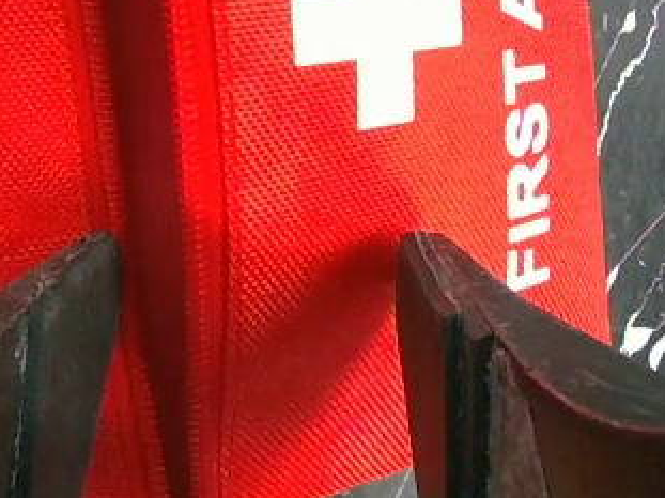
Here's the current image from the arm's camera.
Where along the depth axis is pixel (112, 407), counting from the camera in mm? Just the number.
146
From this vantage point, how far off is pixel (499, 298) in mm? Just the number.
108
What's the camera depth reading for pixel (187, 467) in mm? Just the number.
149
